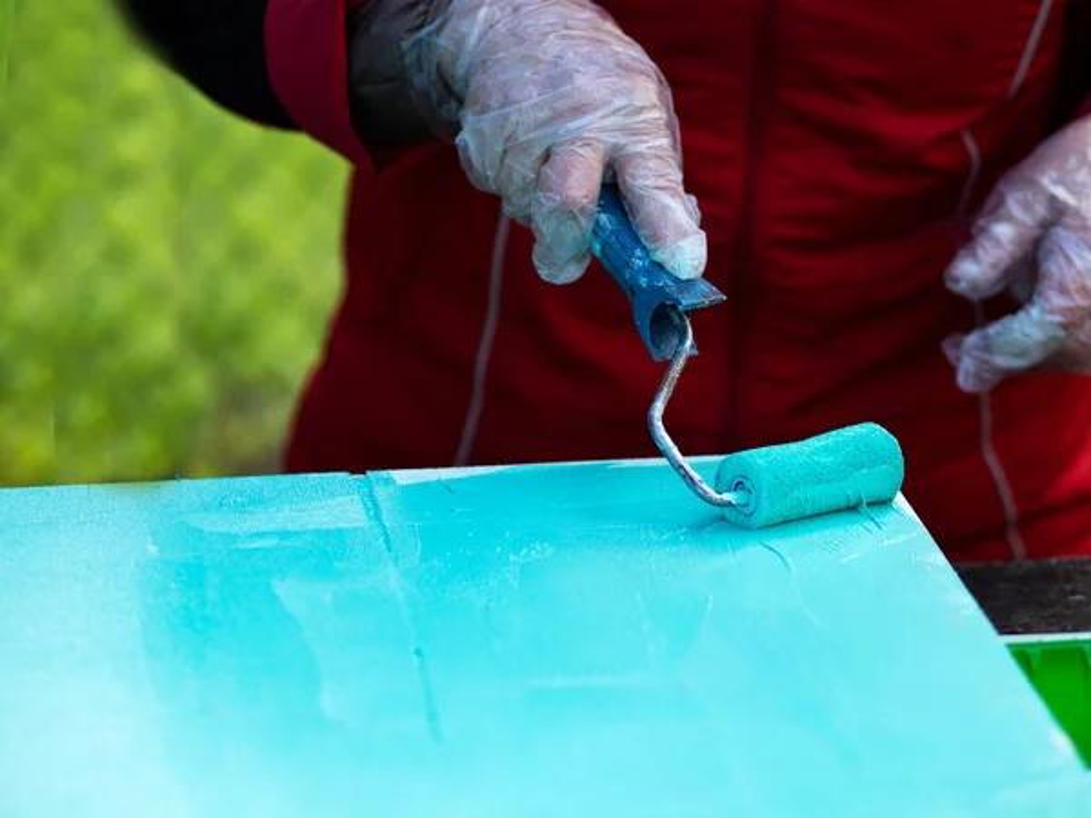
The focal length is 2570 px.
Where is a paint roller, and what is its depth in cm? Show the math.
Pixel: (744, 471)
Endpoints: (591, 235), (835, 508)
Apparent size = sqrt((835 - 591)**2 + (508 - 235)**2) = 366 px
True size ~ 15.4 cm
Depth = focal length * true size / apparent size = 2570 * 15.4 / 366 = 108.1 cm
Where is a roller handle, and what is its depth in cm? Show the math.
Pixel: (646, 279)
Endpoints: (599, 199), (693, 353)
Apparent size = sqrt((693 - 599)**2 + (353 - 199)**2) = 180 px
True size ~ 7.7 cm
Depth = focal length * true size / apparent size = 2570 * 7.7 / 180 = 109.9 cm
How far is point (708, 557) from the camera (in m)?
1.05
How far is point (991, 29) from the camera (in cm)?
125.0
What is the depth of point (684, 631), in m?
1.00
